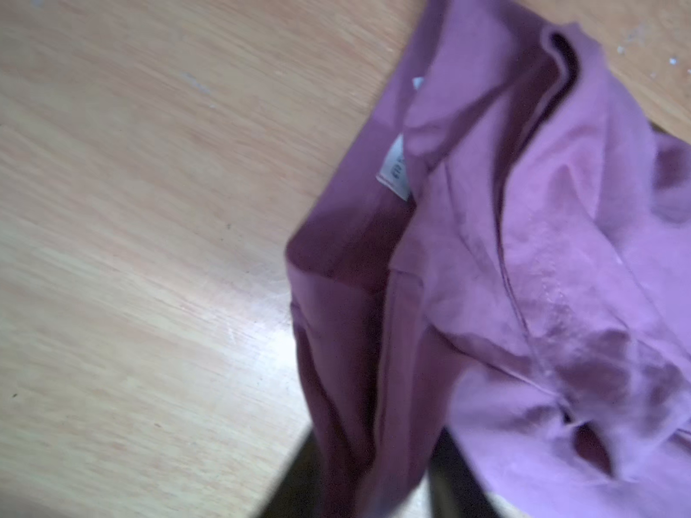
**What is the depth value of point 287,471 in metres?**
About 0.075 metres from the camera.

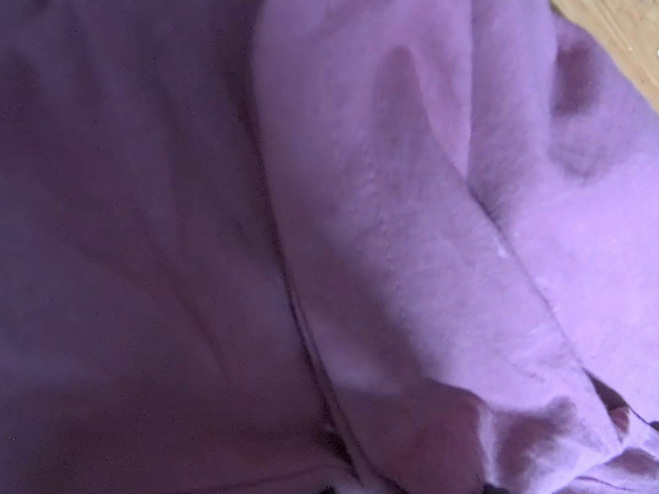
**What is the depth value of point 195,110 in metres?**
About 0.084 metres from the camera.

